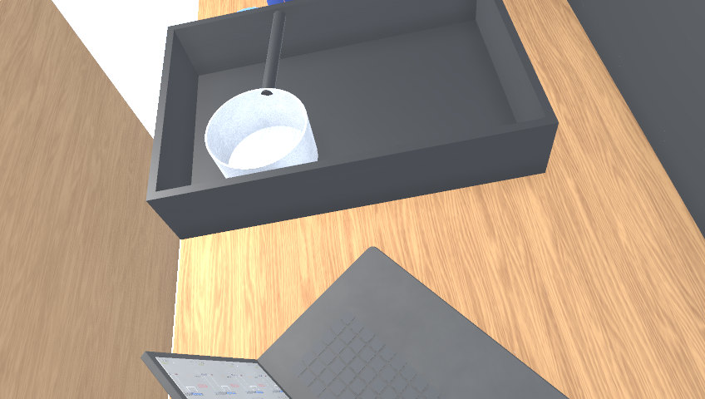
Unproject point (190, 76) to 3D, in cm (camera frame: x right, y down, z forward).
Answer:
(-31.7, -24.1, 101.8)

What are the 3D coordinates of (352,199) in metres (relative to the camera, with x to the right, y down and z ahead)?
(0.001, -0.001, 0.817)

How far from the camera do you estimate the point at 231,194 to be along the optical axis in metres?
0.770

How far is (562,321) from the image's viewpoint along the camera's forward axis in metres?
0.692

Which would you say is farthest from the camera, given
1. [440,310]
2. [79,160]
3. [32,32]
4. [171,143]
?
[79,160]

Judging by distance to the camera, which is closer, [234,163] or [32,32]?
[234,163]

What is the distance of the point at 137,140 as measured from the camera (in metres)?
1.526

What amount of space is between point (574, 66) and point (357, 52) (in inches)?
15.99

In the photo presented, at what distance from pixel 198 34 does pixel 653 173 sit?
2.708 feet

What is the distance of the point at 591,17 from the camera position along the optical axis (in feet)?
3.079

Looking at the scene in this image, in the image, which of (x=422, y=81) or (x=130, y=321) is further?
(x=130, y=321)

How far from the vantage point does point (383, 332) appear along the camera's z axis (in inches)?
27.88

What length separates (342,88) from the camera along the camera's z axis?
0.986 metres

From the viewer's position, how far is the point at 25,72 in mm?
1071

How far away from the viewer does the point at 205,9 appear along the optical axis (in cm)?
119.5

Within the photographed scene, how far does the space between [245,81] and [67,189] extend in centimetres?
47.7

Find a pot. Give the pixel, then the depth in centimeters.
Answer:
[262, 124], 94.5 centimeters

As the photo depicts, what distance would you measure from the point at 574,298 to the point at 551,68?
1.449 feet
